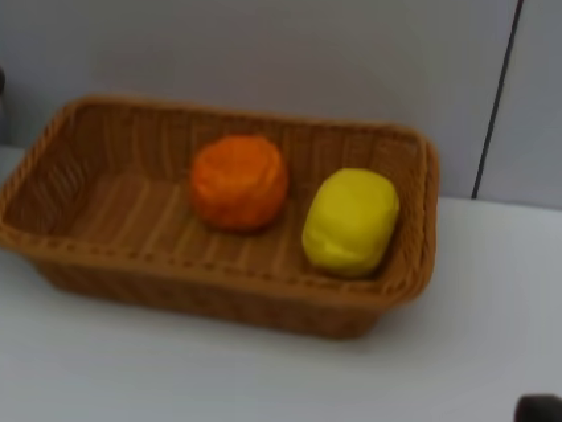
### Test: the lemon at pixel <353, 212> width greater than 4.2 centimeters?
Yes

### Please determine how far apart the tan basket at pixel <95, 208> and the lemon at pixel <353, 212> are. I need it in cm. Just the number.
21.5

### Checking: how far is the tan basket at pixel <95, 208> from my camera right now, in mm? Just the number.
642

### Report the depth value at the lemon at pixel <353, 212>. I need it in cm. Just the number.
52.8

